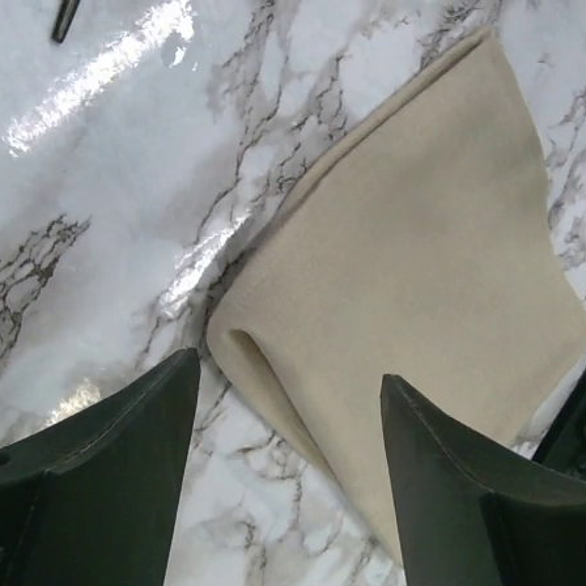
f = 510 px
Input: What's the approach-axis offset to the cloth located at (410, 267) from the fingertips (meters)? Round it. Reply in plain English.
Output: The forward distance from the fingertips along the tool axis to the cloth located at (410, 267) is 0.14 meters.
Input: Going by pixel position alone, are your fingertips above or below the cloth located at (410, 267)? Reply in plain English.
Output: In the frame, the fingertips are below the cloth located at (410, 267).
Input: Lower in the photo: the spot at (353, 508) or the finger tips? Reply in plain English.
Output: In the photo, the spot at (353, 508) appears lower than the finger tips.
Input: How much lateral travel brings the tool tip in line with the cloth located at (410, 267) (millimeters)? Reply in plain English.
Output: Laterally, the cloth located at (410, 267) lies away from the gripper tips by 67 millimeters right.
